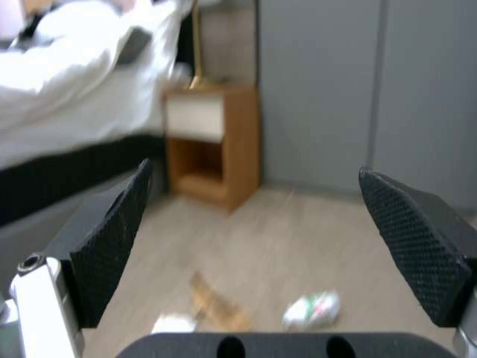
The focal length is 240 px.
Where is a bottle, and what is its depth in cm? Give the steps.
Location: (312, 309)
Endpoints: (282, 317), (339, 306)
Apparent size = √((339 − 282)² + (317 − 306)²) = 58 px
Real size ≈ 13.3 cm
Depth = focal length × real size ÷ apparent size = 240 × 13.3 ÷ 58 = 55.0 cm
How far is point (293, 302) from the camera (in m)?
0.627
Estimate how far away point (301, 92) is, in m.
1.116
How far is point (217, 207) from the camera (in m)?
1.111
